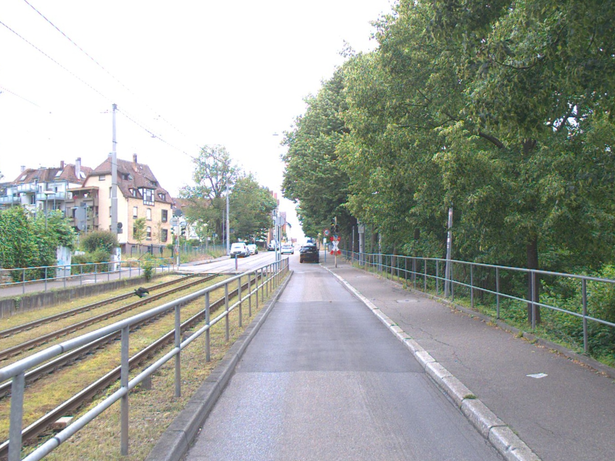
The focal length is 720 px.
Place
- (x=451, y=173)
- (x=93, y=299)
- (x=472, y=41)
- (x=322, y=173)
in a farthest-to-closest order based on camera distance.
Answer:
(x=322, y=173)
(x=93, y=299)
(x=451, y=173)
(x=472, y=41)

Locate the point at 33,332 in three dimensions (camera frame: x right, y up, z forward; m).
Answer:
(-7.54, -2.66, 20.15)

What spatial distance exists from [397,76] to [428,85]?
2.39 ft

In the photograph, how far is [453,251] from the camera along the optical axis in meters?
20.2

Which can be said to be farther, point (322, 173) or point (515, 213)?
point (322, 173)

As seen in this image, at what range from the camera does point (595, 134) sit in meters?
11.4

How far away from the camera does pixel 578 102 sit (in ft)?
28.1

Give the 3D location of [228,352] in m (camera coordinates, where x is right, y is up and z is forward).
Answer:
(-1.06, -1.55, 9.67)

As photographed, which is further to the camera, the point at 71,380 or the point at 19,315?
the point at 19,315

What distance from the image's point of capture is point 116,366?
14.9 m

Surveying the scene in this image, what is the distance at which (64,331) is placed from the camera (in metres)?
19.6

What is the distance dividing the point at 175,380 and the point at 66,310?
64.9 feet

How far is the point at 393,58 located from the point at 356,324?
4.89 metres

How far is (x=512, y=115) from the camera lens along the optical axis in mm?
6766

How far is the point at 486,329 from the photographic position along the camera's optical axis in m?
11.7

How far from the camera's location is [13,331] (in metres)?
19.7

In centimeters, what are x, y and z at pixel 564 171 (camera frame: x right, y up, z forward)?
(475, 102, 1322)

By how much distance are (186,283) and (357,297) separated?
21801 millimetres

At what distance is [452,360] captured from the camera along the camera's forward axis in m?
8.89

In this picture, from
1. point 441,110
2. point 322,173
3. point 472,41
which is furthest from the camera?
point 322,173

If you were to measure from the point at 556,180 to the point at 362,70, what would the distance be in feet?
15.8

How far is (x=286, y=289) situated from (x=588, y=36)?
20597mm

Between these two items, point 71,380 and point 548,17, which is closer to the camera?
point 548,17
